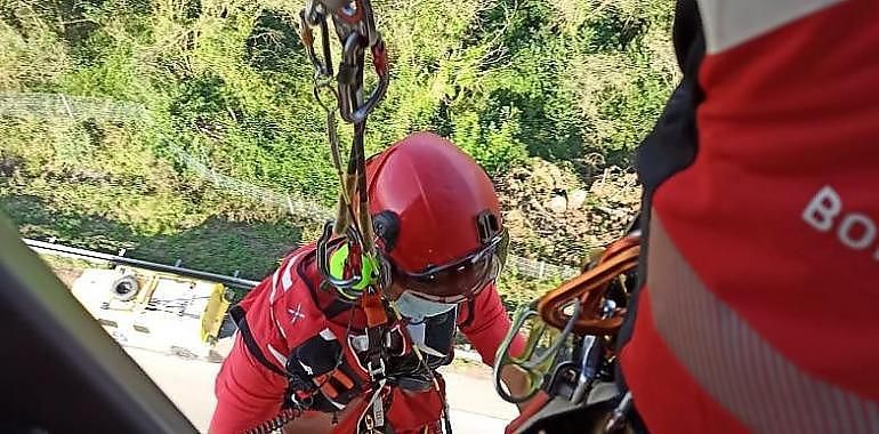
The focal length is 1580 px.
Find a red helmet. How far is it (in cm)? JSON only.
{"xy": [435, 218], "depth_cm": 246.3}
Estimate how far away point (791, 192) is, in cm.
139.4
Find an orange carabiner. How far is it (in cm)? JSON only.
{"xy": [593, 291], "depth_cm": 175.0}
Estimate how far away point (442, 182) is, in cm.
249.5
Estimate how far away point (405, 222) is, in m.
2.466
